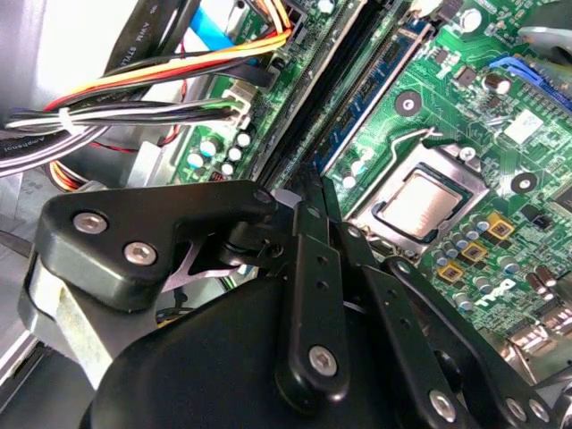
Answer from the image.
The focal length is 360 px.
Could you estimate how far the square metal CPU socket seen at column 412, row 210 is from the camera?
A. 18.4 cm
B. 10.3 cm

A

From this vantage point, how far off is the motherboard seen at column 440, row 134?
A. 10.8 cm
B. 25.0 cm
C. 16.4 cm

C

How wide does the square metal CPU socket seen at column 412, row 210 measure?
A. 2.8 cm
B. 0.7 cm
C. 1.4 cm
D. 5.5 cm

D

